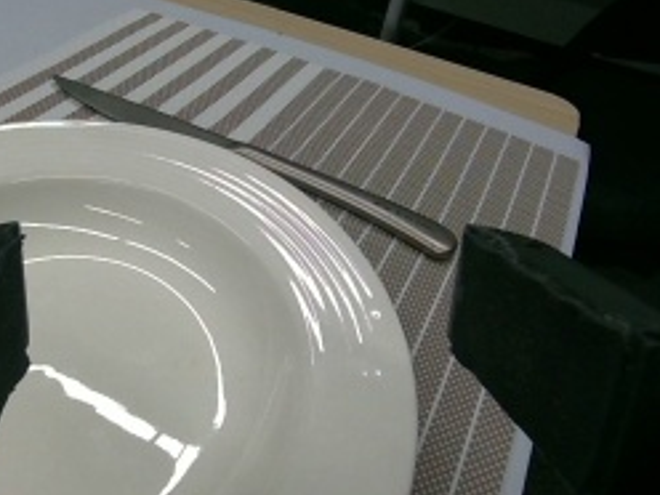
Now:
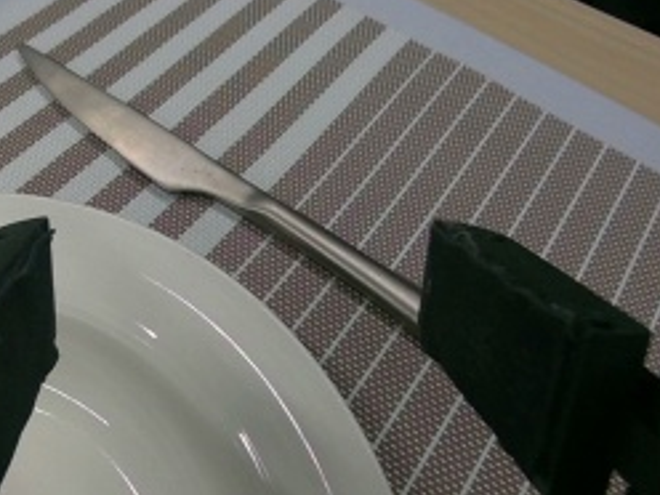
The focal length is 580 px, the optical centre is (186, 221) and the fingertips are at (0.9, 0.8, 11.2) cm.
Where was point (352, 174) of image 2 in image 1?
[301, 135]
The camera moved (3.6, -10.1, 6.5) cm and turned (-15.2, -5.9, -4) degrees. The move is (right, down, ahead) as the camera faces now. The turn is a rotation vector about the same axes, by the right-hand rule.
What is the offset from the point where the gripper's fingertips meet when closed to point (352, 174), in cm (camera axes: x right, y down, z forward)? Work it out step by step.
In image 1: (301, 135)
Lens distortion: small
With the camera's turn undone = (301, 135) rotated by (15.2, 5.9, 4) degrees = (389, -26)
Parallax in y = -26 - 174 = -200 px
Pixels from centre = -26 - 221 = -247 px
Depth = (focal length * move down - pixels from centre * move ahead) / parallax = (580 * (-10.1) - (-247) * 6.5) / (-200) = (-5858 - (-1605.5)) / (-200) = -4252.5 / (-200) = 21.3 cm
Right of the camera = (x - centre x) * depth / focal length = (352 - 186) * 21.3 / 580 = 6.1 cm
Down from the camera = (y - centre y) * depth / focal length = (174 - 221) * 21.3 / 580 = -1.7 cm
From the fingertips = (right, down, depth) - fingertips = (6.1, -1.7, 21.3) - (0.9, 0.8, 11.2) = (5.2, -2.5, 10.1) cm
Between the fingers? no
